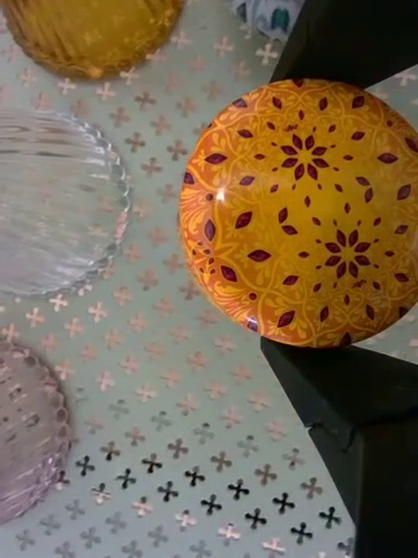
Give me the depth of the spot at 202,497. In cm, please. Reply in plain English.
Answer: From the lens, the spot at 202,497 is about 14.4 cm away.
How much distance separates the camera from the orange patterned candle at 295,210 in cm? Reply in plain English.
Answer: The image puts the orange patterned candle at 295,210 at a depth of 7.7 cm.
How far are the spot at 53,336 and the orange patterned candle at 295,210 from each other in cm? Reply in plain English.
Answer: In the real scene, the spot at 53,336 and the orange patterned candle at 295,210 are separated by 10.8 cm, point to point.
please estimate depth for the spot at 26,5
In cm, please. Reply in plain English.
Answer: The depth at the spot at 26,5 is 11.6 cm.
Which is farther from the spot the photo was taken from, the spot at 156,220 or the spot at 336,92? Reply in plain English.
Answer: Between the spot at 156,220 and the spot at 336,92, the greater distance from the camera belongs to the spot at 156,220.
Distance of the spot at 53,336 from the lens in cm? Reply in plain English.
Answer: The spot at 53,336 sits 14.4 cm from the camera.
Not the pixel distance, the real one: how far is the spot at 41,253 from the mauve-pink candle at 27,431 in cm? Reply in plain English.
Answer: Taking depth into account, the spot at 41,253 and the mauve-pink candle at 27,431 are 6.3 cm apart.
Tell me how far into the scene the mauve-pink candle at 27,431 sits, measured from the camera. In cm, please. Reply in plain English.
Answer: The mauve-pink candle at 27,431 lies at roughly 13.4 cm from the camera.
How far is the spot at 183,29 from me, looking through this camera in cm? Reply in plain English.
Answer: Measured from the camera, the spot at 183,29 is 13.8 cm away.
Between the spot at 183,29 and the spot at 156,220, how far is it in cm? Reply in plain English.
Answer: Going straight from the spot at 156,220 to the spot at 183,29 covers 7.4 cm.
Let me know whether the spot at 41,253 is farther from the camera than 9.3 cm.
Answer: Yes.
